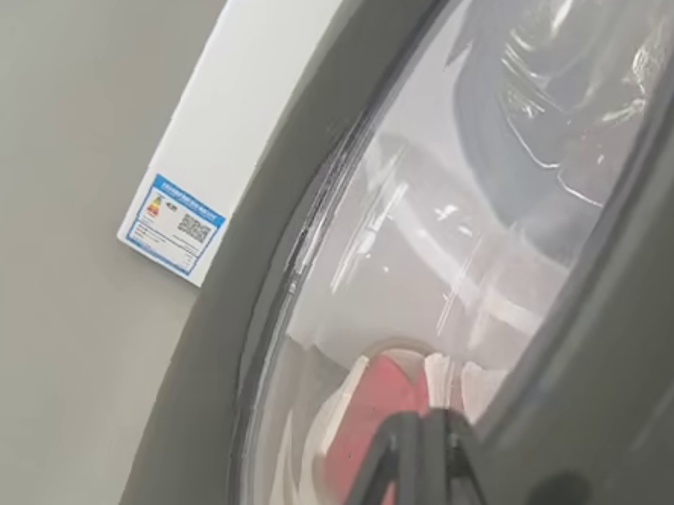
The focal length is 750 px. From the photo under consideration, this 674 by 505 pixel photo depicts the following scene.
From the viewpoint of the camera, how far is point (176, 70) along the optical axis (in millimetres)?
959

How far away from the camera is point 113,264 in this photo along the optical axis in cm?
79.0

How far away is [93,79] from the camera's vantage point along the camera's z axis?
894 mm

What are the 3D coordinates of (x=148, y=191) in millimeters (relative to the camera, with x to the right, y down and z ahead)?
(-174, -55, 722)

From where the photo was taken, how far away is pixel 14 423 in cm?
66.6

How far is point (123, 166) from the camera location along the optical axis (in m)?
0.85

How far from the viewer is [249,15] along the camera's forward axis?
21.68 inches

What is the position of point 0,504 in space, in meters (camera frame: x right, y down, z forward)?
(-0.275, 0.209, 0.626)

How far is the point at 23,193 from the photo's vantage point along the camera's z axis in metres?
0.79

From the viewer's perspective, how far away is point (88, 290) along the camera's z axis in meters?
0.76

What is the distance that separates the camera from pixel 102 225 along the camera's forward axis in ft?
2.65
